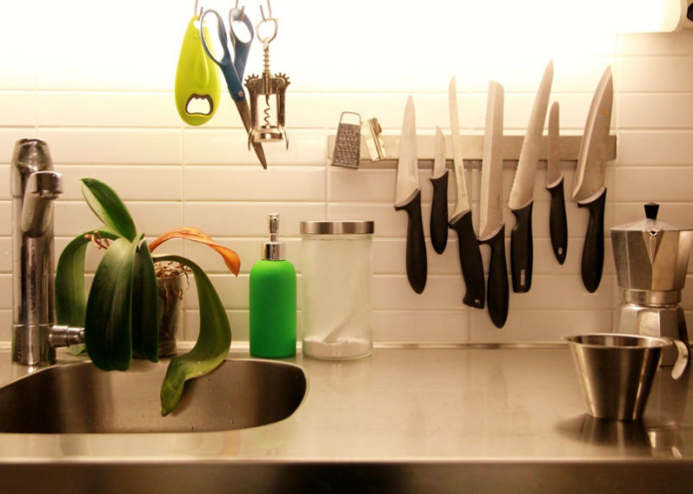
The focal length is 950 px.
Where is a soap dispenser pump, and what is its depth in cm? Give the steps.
Location: (273, 300)
Edges: (272, 358), (273, 213)
Size in pixels = √((273 − 272)² + (358 − 213)²) = 145 px
Real size ≈ 18.8 cm
Depth = focal length × real size ÷ size in pixels = 950 × 18.8 ÷ 145 = 123.2 cm
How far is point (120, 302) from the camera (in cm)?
105.1
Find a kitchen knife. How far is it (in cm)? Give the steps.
Location: (493, 208)
Edges: (491, 81), (497, 326)
Size in pixels = √((497 − 491)² + (326 − 81)²) = 245 px
Real size ≈ 33.5 cm
Depth = focal length × real size ÷ size in pixels = 950 × 33.5 ÷ 245 = 129.9 cm
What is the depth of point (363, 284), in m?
1.26
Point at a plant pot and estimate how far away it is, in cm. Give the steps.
Location: (169, 311)
Edges: (166, 356), (173, 274)
Size in pixels = √((173 − 166)² + (356 − 274)²) = 82 px
Real size ≈ 10.7 cm
Depth = focal length × real size ÷ size in pixels = 950 × 10.7 ÷ 82 = 124.0 cm
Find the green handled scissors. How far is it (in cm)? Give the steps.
Location: (234, 65)
Edges: (218, 13), (262, 166)
Size in pixels = √((262 − 218)² + (166 − 13)²) = 159 px
Real size ≈ 20.2 cm
Depth = focal length × real size ÷ size in pixels = 950 × 20.2 ÷ 159 = 120.7 cm
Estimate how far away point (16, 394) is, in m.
1.13
